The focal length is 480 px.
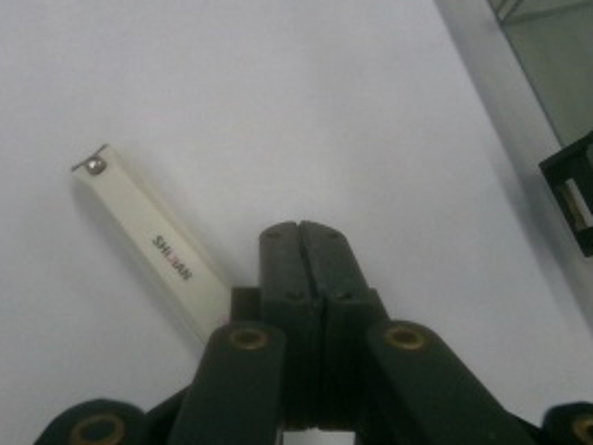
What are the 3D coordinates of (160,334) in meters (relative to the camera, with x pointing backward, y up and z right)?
(-0.110, -0.027, -0.032)

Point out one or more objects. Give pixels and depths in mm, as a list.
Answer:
- clipper (153, 243): 109 mm

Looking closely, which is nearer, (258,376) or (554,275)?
(258,376)

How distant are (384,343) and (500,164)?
85 millimetres

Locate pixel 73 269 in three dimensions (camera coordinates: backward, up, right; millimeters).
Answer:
(-111, -11, -54)

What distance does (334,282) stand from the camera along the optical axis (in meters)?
0.079

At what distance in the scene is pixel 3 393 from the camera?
0.102 m

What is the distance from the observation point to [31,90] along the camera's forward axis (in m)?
0.122

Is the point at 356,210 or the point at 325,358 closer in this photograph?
the point at 325,358

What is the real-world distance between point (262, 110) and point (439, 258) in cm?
6.0

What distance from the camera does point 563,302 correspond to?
0.411 ft

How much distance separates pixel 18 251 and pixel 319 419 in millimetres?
83

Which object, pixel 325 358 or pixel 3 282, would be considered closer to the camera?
pixel 325 358

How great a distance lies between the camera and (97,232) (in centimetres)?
11.4

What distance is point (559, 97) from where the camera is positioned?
0.427 ft

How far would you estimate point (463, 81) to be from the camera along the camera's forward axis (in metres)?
0.140

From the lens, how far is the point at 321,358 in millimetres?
75

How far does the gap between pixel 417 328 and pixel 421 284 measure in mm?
51
